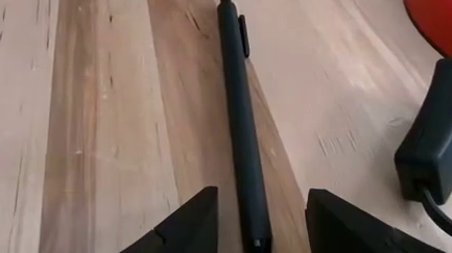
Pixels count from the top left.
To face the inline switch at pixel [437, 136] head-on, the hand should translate 57 millimeters to the right and 17 millimeters up.
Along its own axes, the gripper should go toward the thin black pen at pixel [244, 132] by 7 millimeters to the left and 13 millimeters up.
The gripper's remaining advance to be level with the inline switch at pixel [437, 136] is 10 millimeters.
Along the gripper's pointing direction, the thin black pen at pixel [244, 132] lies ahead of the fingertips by 27 millimeters.
